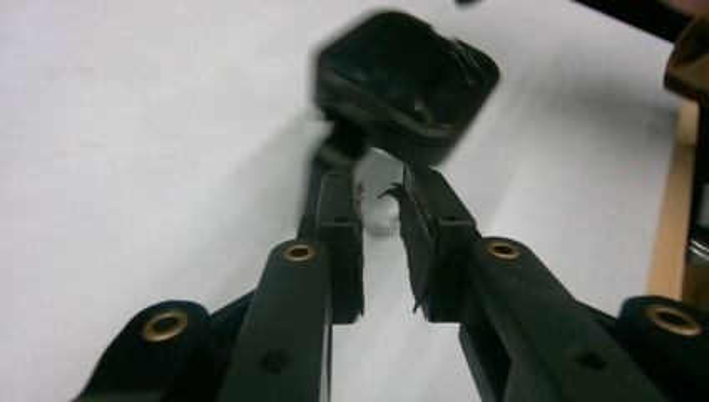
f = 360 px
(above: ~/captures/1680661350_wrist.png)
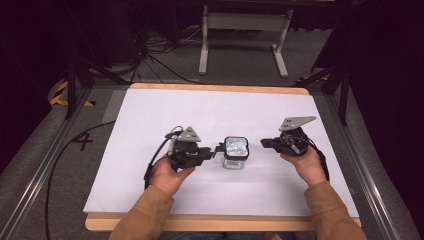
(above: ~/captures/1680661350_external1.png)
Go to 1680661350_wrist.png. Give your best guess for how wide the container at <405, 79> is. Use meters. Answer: 0.068
